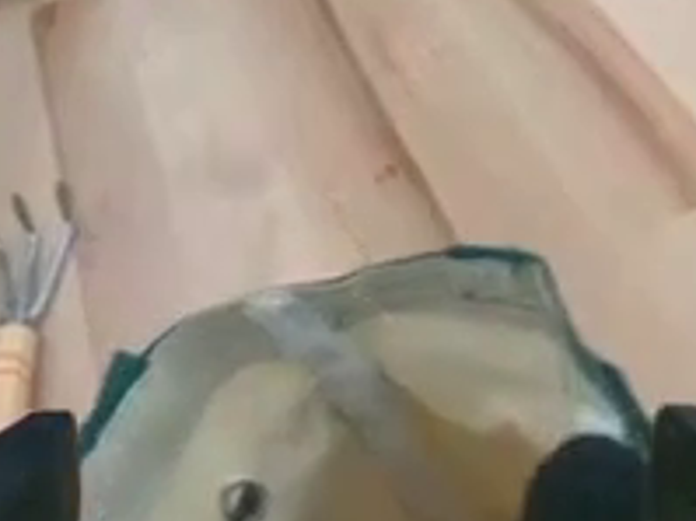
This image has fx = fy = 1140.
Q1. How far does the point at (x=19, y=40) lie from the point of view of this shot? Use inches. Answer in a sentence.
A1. The point at (x=19, y=40) lies at roughly 22.2 inches from the camera.

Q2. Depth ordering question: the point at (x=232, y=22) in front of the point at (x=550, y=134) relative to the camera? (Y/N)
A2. N

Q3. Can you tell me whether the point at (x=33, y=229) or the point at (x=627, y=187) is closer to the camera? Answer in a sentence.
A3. Between the point at (x=33, y=229) and the point at (x=627, y=187), the one closer to the camera is the point at (x=627, y=187).

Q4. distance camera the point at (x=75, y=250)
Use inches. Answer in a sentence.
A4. The distance between the camera and the point at (x=75, y=250) comes out to 18.0 inches.

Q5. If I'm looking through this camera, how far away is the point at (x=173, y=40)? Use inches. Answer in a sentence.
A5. The distance between the camera and the point at (x=173, y=40) comes out to 20.7 inches.

